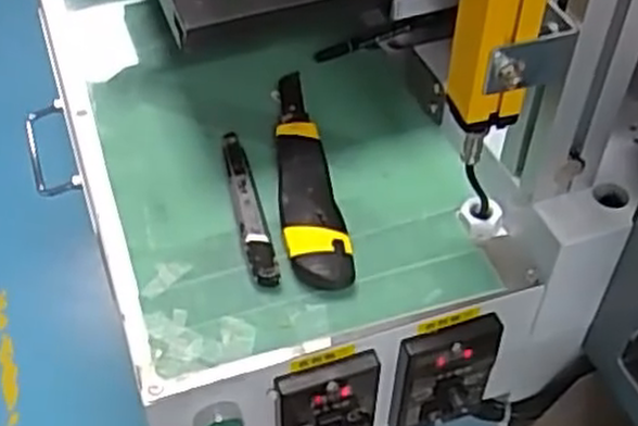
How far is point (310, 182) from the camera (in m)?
0.547
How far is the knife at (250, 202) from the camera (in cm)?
54.5
